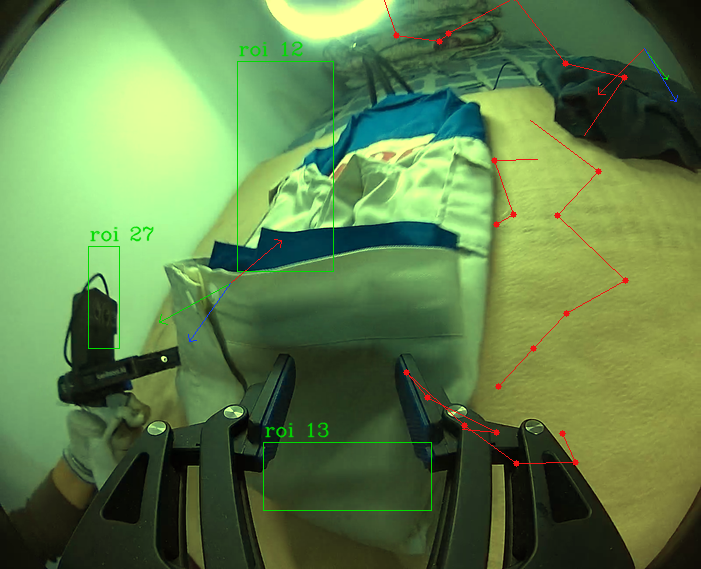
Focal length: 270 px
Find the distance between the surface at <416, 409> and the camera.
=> Around 8.0 centimetres
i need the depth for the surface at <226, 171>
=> Around 58.8 centimetres
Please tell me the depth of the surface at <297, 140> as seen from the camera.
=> Around 72.9 centimetres
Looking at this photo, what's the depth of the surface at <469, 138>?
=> Around 23.8 centimetres
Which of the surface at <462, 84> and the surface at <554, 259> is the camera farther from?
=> The surface at <462, 84>
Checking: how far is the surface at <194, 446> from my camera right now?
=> Around 6.2 centimetres
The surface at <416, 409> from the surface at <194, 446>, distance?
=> Around 7.0 centimetres
